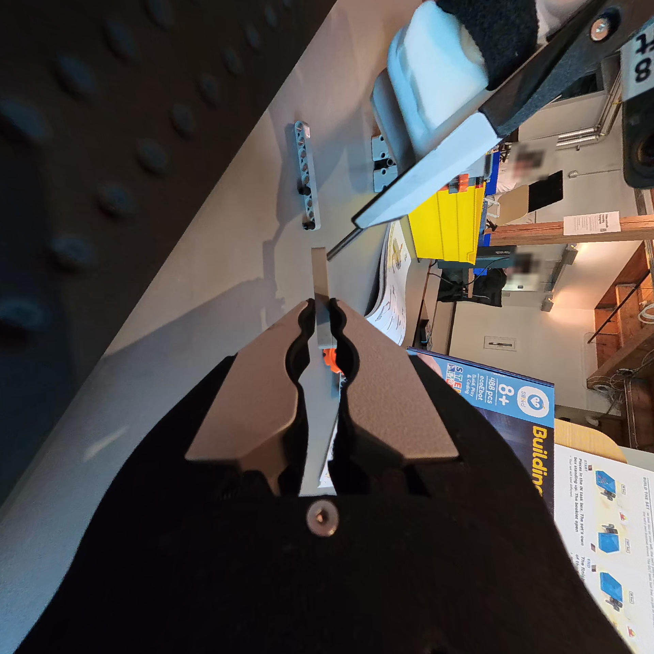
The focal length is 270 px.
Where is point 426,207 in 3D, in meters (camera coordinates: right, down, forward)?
(0.155, -0.186, 0.426)

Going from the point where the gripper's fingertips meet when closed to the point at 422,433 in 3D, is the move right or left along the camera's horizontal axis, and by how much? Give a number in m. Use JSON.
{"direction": "right", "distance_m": 0.026}

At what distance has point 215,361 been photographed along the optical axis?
5.94 inches

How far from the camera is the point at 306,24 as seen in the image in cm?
16.3

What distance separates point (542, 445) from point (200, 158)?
0.499m

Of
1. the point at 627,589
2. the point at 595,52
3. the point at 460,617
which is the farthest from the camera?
the point at 627,589

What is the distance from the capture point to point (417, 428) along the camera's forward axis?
71mm

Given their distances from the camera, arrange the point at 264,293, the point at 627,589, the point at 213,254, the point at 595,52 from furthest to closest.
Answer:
the point at 627,589, the point at 264,293, the point at 213,254, the point at 595,52

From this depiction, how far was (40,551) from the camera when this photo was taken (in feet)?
0.310

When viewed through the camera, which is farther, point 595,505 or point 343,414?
point 595,505

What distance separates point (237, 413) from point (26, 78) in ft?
0.327

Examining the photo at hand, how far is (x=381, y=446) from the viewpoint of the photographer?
0.066m

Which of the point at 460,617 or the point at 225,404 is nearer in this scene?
the point at 460,617

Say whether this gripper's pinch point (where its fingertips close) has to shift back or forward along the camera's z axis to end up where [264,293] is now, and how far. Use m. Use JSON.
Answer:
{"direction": "forward", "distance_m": 0.027}

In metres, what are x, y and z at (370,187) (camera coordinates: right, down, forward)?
(0.050, -0.160, 0.315)

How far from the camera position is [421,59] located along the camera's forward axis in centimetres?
10.9

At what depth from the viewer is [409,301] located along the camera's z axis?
521 mm

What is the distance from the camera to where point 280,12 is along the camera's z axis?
0.466 ft

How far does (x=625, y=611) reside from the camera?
36.4 centimetres

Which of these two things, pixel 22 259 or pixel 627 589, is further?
pixel 627 589

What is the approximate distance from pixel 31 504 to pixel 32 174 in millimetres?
103

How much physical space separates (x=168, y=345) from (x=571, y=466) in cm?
59.3

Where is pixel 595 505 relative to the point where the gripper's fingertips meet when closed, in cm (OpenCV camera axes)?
(40.5, 28.0, 25.8)

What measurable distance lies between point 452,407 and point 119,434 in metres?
0.128

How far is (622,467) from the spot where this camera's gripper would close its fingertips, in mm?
583

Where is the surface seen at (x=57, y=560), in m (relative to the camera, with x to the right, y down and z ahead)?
(-0.097, 0.084, 0.099)

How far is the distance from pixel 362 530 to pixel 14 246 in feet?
0.342
